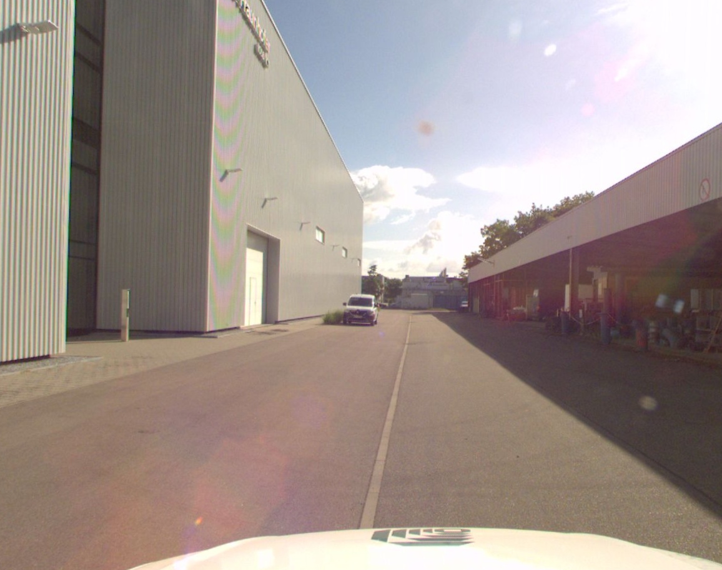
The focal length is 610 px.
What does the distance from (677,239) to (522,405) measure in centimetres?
2831

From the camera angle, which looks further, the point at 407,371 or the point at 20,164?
the point at 407,371

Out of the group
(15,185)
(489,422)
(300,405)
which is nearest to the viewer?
(489,422)

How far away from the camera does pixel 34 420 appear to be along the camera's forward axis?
7.02m

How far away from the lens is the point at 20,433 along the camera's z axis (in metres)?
6.38

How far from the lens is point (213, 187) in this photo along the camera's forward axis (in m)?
21.8

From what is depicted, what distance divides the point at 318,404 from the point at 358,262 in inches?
2618

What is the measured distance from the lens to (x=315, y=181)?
1679 inches

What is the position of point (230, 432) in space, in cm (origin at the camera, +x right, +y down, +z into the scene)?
(-141, 162, 679)

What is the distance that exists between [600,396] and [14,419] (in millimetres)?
7868

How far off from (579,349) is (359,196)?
59634 millimetres

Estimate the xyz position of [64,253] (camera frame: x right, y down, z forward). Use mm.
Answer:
(-5904, -602, 12810)

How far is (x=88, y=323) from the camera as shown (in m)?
21.7

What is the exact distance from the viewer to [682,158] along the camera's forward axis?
1589cm

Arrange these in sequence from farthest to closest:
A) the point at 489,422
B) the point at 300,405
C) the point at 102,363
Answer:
the point at 102,363 > the point at 300,405 > the point at 489,422

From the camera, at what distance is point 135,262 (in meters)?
21.6

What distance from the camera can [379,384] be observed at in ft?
36.1

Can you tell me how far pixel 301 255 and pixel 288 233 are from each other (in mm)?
4111

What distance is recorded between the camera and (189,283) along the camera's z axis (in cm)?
2139

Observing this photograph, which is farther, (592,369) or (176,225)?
(176,225)

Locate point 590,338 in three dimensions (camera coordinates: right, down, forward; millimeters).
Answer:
(8949, 2066, 22688)

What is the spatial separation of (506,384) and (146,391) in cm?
592

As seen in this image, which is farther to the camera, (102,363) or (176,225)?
(176,225)
